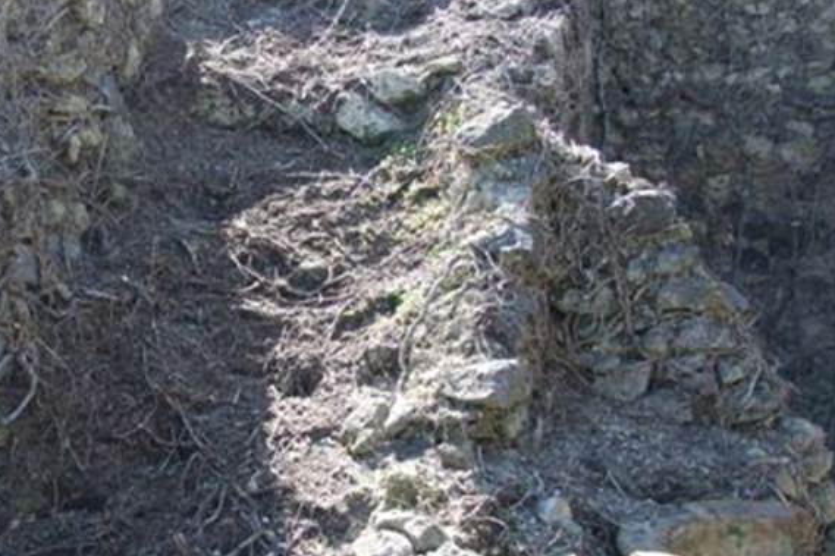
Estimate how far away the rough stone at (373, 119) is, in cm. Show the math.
Edges: (338, 96), (401, 131)
Real span ≈ 27.2 cm
Apparent span = sqrt((401 - 338)^2 + (131 - 96)^2) = 72 px
Focal length ≈ 1620 px
Depth = focal length * real span / apparent span = 1620 * 27.2 / 72 = 612.0 cm
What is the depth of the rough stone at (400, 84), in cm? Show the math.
Edges: (367, 88), (427, 84)
Real span ≈ 22.7 cm
Apparent span = sqrt((427 - 367)^2 + (88 - 84)^2) = 60 px
Depth = focal length * real span / apparent span = 1620 * 22.7 / 60 = 612.9 cm
